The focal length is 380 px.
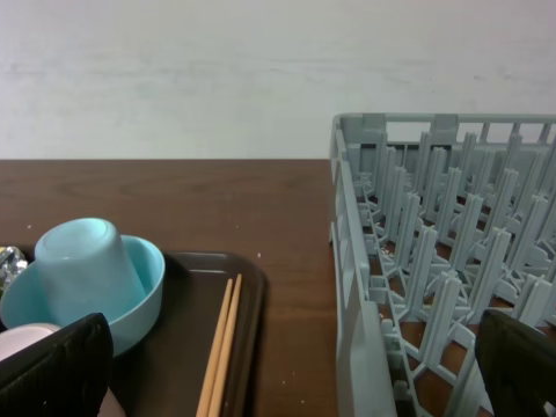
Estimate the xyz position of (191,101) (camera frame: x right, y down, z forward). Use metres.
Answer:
(-0.134, -0.167, 0.585)

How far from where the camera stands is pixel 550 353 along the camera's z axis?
0.069 meters

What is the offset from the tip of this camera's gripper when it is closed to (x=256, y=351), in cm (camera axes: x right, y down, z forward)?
(-1.8, 7.8, 20.1)

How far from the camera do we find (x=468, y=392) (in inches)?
7.90

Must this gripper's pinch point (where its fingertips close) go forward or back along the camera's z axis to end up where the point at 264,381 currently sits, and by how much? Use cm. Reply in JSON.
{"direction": "forward", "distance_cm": 17.8}

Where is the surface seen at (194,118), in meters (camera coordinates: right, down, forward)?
(-0.133, -0.143, 0.599)

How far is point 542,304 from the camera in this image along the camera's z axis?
0.730 ft

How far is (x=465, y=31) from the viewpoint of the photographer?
0.515m

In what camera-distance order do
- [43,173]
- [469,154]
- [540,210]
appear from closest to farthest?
[540,210], [469,154], [43,173]

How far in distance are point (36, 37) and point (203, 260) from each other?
44.5cm

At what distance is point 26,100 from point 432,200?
0.630 m

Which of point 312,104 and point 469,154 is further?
point 312,104

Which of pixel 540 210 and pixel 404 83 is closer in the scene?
pixel 540 210

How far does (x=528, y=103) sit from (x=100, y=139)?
2.233ft

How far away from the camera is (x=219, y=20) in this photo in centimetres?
52.6

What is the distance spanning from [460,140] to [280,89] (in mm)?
267

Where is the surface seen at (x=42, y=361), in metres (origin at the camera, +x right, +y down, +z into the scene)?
(-0.044, 0.029, 0.071)

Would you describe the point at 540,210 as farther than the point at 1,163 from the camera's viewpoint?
No

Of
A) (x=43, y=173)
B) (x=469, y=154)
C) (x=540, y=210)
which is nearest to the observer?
(x=540, y=210)

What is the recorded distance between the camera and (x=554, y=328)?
0.295 m

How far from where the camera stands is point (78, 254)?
0.867 ft

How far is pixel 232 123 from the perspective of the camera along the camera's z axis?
0.600 meters

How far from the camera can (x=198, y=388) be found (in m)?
0.267

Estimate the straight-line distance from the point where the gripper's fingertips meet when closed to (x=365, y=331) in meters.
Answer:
0.091

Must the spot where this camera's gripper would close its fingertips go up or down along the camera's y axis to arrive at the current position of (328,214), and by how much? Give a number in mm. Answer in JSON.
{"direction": "up", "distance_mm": 27}

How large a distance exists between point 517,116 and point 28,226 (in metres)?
0.632
